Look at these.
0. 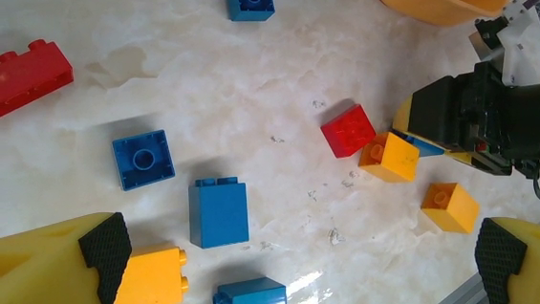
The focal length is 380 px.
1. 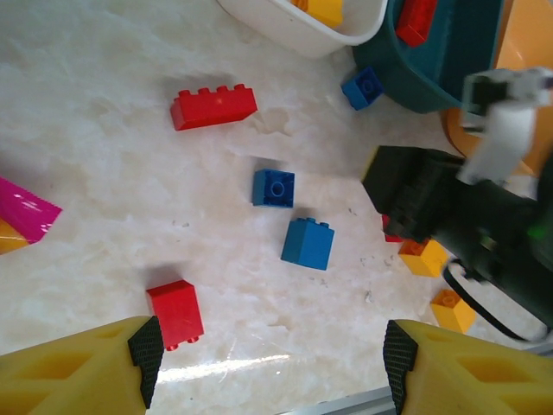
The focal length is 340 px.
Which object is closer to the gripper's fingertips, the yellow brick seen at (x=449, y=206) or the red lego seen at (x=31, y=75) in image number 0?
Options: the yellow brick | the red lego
the red lego
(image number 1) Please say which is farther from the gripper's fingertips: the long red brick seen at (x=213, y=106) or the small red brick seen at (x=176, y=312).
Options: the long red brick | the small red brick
the long red brick
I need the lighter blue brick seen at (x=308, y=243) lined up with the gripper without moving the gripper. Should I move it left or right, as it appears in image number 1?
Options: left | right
left
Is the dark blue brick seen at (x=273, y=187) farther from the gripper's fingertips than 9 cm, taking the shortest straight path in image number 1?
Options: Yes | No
Yes
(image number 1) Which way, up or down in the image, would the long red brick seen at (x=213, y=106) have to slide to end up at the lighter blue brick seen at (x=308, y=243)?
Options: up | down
down
